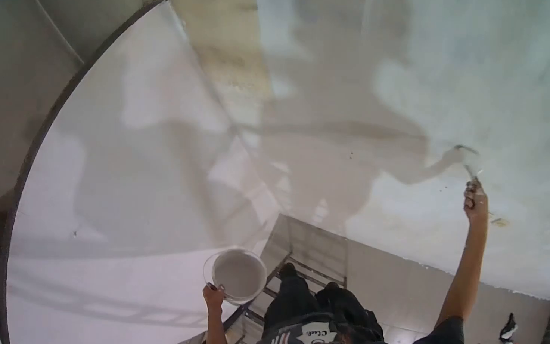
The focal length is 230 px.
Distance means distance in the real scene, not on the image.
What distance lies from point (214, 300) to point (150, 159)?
48.3cm

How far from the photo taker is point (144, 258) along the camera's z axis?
78.0cm

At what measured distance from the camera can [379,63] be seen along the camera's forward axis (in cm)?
45.0

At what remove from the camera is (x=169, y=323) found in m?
0.935

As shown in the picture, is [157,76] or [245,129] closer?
[157,76]

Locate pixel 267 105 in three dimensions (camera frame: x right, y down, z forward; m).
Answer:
(-0.029, -0.235, 0.793)

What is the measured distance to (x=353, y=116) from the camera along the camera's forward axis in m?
0.666

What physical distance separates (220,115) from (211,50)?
12.46 inches

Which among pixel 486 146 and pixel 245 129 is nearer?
pixel 486 146

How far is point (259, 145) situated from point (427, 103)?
0.794 meters

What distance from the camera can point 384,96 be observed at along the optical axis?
1.760 ft

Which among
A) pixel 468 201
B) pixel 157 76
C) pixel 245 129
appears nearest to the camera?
pixel 468 201

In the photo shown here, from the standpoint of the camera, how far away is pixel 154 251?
2.710 ft

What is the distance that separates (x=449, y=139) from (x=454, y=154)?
7.3cm

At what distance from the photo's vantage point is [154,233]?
31.66 inches

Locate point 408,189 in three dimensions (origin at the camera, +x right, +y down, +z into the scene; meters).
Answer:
(0.573, 0.070, 0.871)

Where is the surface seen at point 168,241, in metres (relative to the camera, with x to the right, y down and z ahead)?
(-0.462, 0.293, 0.881)

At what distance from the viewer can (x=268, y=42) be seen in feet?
1.747

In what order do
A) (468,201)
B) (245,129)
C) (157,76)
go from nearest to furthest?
(468,201)
(157,76)
(245,129)

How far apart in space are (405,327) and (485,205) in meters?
2.065

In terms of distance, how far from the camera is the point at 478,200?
0.368 meters

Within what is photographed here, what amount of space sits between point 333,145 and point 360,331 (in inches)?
25.56

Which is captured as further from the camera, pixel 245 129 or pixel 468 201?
pixel 245 129
